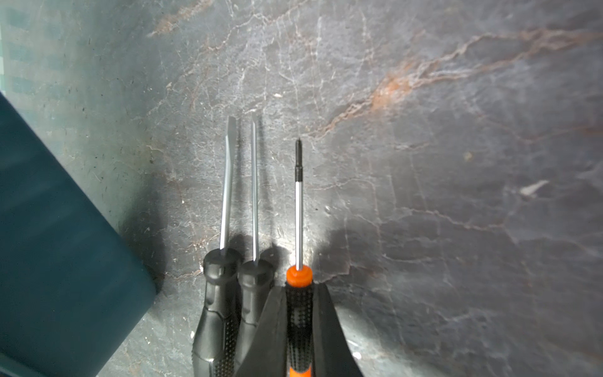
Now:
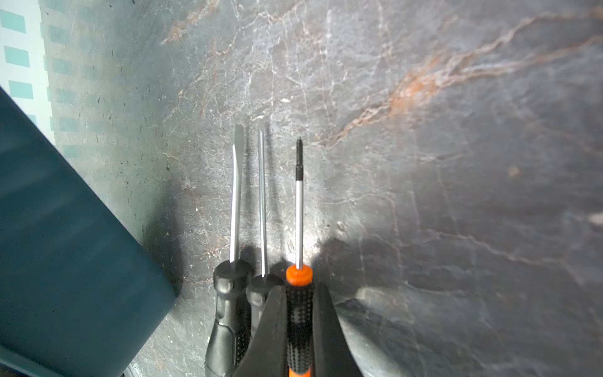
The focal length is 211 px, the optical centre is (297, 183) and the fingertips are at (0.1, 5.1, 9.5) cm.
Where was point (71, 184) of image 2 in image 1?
[52, 171]
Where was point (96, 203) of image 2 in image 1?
[77, 192]
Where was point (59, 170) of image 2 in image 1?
[38, 155]
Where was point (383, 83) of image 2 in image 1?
[366, 83]
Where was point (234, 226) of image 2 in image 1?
[225, 213]
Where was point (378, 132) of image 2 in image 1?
[362, 125]
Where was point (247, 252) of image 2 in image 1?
[236, 240]
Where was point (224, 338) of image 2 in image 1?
[213, 323]
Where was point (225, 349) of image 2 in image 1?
[213, 334]
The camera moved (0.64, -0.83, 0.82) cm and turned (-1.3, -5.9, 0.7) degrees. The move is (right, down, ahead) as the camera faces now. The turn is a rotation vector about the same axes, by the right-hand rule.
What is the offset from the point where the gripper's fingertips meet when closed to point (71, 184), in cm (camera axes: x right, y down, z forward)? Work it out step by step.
Match in image 1: (52, 171)
Lens distortion: small
Corrected for the turn = (52, 171) rotated by (1.3, 5.9, -0.7) degrees = (97, 170)
Shift in x = 97 − 71 = 26 px
Pixels from centre = 97 − 297 = -200 px
Depth = (focal length × move right − pixels from centre × move ahead) ÷ shift = (211 × 0.64 − (-200) × 0.82) ÷ 26 = (135.04 − (-164)) ÷ 26 = 299.04 ÷ 26 = 11.5 cm
Right of the camera = (x − centre x) × depth ÷ focal length = (71 − 297) × 11.5 ÷ 211 = -12.3 cm
Down from the camera = (y − centre y) × depth ÷ focal length = (184 − 183) × 11.5 ÷ 211 = 0.1 cm
From the fingertips = (right, down, depth) − fingertips = (-12.3, 0.1, 11.5) − (0.1, 5.1, 9.5) = (-12.4, -5.0, 2.0) cm
Between the fingers? no
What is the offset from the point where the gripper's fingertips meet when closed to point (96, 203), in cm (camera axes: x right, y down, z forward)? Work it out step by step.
Match in image 1: (77, 192)
Lens distortion: small
Corrected for the turn = (77, 192) rotated by (1.3, 5.9, -0.7) degrees = (118, 189)
Shift in x = 118 − 96 = 22 px
Pixels from centre = 118 − 297 = -179 px
Depth = (focal length × move right − pixels from centre × move ahead) ÷ shift = (211 × 0.64 − (-179) × 0.82) ÷ 22 = (135.04 − (-146.78)) ÷ 22 = 281.82 ÷ 22 = 12.8 cm
Right of the camera = (x − centre x) × depth ÷ focal length = (96 − 297) × 12.8 ÷ 211 = -12.2 cm
Down from the camera = (y − centre y) × depth ÷ focal length = (203 − 183) × 12.8 ÷ 211 = 1.2 cm
From the fingertips = (right, down, depth) − fingertips = (-12.2, 1.2, 12.8) − (0.1, 5.1, 9.5) = (-12.3, -3.9, 3.3) cm
Between the fingers? no
